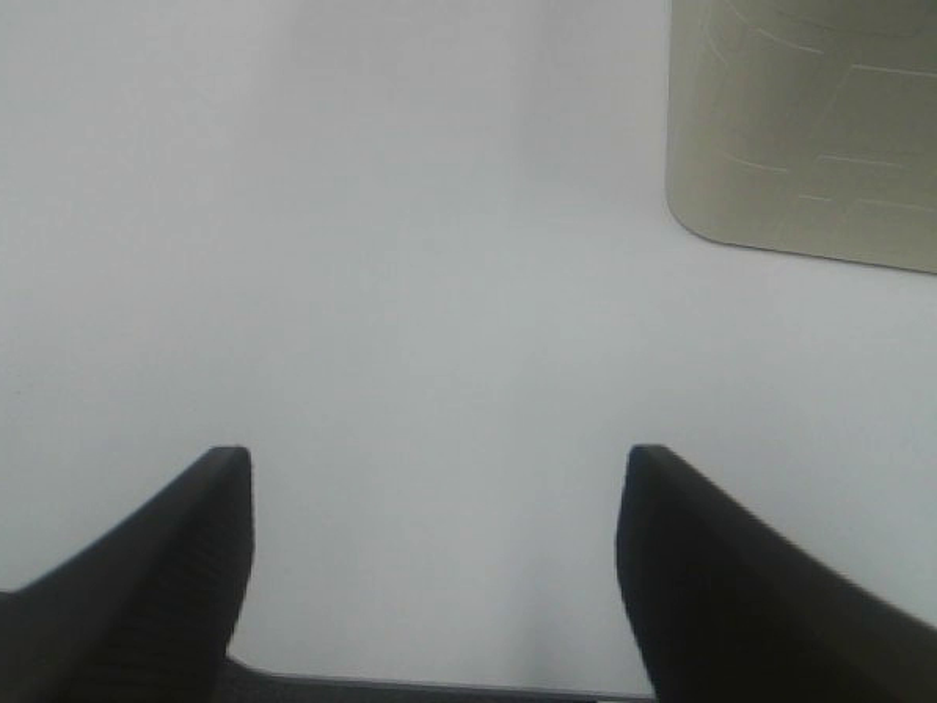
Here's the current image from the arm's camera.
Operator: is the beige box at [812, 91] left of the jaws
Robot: nope
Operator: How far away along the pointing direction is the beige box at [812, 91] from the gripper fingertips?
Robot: 22.4 cm
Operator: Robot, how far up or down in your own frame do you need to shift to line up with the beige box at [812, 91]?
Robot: 3.6 cm up
